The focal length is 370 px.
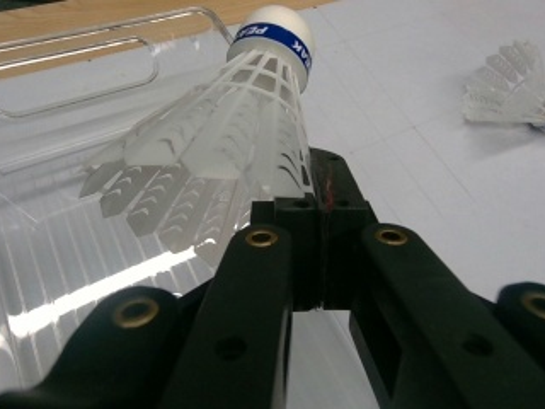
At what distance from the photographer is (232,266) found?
0.07 m

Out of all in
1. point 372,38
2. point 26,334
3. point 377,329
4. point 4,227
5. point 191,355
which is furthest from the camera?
point 372,38

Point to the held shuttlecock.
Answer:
[222, 145]

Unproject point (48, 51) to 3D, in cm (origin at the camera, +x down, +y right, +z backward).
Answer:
(-11.3, -16.5, -27.6)

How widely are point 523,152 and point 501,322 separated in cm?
28.2

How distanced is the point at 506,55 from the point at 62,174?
0.32 meters

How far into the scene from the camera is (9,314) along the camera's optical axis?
0.19 meters

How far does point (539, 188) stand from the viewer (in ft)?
0.88

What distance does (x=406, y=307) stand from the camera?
0.195ft

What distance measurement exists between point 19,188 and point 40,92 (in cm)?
7.6

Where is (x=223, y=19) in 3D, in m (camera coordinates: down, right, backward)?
(-0.165, -0.043, -0.328)

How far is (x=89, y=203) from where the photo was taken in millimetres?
223

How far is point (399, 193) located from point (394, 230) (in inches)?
7.15

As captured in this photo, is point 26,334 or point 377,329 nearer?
point 377,329

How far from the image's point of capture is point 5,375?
0.18 metres

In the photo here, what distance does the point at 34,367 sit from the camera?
180 mm

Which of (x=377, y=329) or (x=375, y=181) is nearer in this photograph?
(x=377, y=329)

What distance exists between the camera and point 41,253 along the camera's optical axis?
206 mm
